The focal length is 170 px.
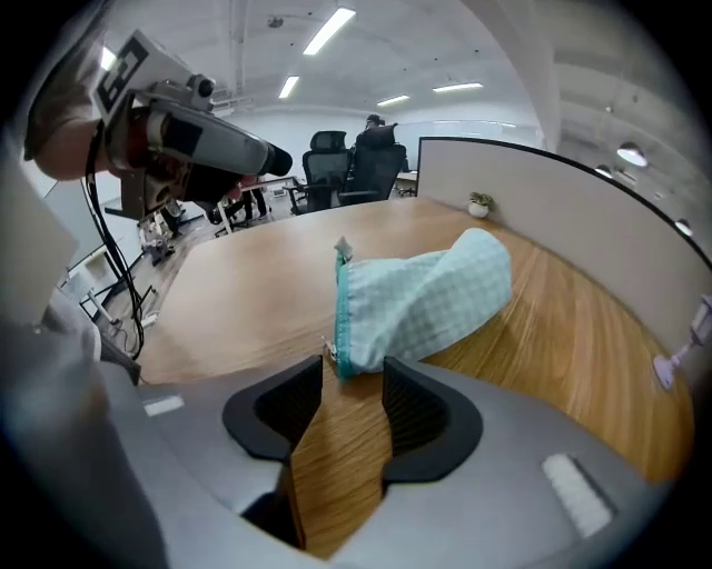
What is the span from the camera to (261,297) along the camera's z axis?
19.5 cm

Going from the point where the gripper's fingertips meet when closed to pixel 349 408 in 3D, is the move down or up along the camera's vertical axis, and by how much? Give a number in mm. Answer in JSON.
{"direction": "down", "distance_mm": 43}

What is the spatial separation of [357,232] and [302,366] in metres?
0.29

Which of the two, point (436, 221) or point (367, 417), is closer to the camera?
point (367, 417)

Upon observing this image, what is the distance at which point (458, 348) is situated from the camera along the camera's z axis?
137 millimetres

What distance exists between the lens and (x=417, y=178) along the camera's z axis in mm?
633

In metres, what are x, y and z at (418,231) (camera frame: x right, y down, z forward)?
(0.138, -0.101, 0.346)

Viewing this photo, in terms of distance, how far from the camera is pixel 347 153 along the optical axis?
1.30 metres

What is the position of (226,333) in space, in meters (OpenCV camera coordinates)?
(-0.140, 0.061, 0.150)

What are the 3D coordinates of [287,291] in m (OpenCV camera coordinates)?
(-0.086, 0.018, 0.203)

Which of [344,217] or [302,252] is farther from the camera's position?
[344,217]

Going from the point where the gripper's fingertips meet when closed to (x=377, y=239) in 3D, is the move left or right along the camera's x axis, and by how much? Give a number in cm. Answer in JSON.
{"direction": "right", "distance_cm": 5.0}

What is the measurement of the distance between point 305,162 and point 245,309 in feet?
4.51

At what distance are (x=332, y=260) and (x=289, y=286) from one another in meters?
0.08

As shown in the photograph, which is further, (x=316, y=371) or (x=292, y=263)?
(x=292, y=263)

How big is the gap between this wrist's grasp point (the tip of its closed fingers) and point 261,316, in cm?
11.8

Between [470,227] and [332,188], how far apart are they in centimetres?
131.9

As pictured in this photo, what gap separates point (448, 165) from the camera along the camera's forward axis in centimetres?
48.8

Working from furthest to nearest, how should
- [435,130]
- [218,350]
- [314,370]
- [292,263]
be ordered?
[435,130] > [292,263] > [218,350] > [314,370]

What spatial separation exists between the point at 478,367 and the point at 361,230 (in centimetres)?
31.2

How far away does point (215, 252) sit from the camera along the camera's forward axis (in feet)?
0.98

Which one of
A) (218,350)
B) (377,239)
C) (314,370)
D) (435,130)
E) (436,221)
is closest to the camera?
(314,370)

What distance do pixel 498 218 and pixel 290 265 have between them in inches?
23.54

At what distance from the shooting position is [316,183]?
1.29m

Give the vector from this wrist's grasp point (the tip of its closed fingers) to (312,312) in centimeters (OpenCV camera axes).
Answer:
(-4.0, -1.5, 7.0)

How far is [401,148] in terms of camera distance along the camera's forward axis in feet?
2.96

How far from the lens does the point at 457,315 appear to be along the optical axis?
139mm
